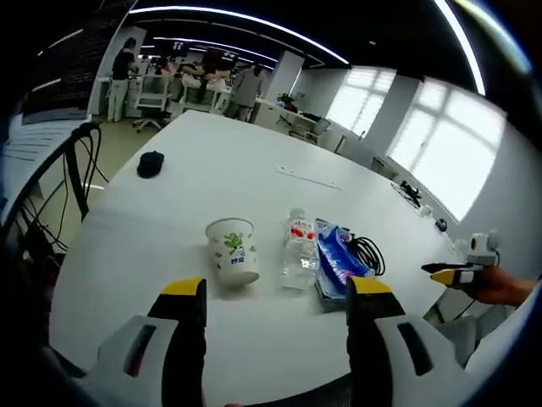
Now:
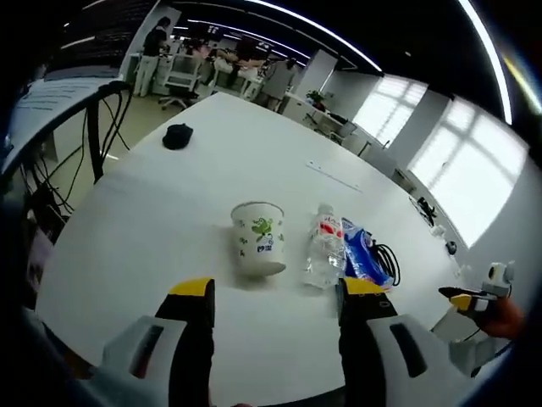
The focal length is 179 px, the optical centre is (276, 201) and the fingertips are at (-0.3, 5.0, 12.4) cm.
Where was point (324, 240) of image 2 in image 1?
[297, 243]
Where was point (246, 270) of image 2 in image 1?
[224, 282]
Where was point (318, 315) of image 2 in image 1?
[301, 315]
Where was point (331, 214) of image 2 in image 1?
[302, 217]
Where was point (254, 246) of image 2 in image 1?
[228, 259]
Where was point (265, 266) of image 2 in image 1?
[240, 277]
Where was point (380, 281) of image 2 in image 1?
[361, 274]
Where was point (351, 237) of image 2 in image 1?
[326, 236]
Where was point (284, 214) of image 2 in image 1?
[254, 226]
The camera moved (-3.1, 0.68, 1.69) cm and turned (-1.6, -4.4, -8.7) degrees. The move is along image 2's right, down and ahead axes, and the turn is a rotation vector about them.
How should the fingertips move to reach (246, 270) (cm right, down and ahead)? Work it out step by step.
Match in image 1: (224, 282)
Lens distortion: too large to triangulate
Depth: about 19.8 cm
Right of the camera: about -3.5 cm
Down from the camera: about 8.2 cm
Offset = (right, down, depth) - fingertips = (-3.5, 8.2, 19.8) - (-0.3, 5.0, 12.4) = (-3.2, 3.2, 7.4) cm
Between the fingers? no
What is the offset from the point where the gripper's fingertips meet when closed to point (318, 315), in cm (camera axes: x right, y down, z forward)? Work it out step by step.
Match in image 1: (301, 315)
Lens distortion: too large to triangulate
Depth: about 21.2 cm
Right of the camera: about 6.1 cm
Down from the camera: about 16.2 cm
Offset = (right, down, depth) - fingertips = (6.1, 16.2, 21.2) - (-0.3, 5.0, 12.4) = (6.4, 11.2, 8.8) cm
Between the fingers? no
